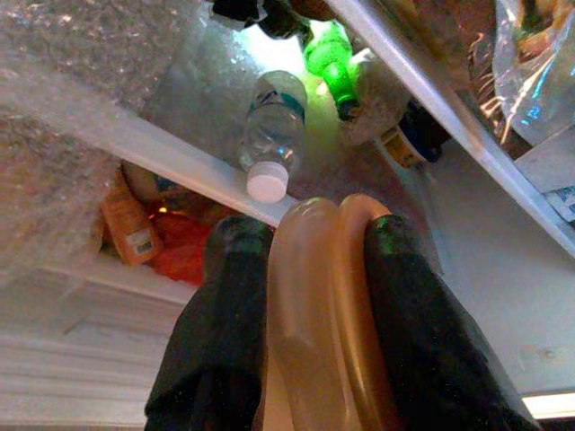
the surface at (244, 164) camera depth (m) = 0.287
the surface at (335, 390) camera depth (m) = 0.064
the surface at (90, 171) camera depth (m) = 0.197
the surface at (488, 269) camera depth (m) = 0.483
the surface at (535, 120) camera depth (m) = 0.192
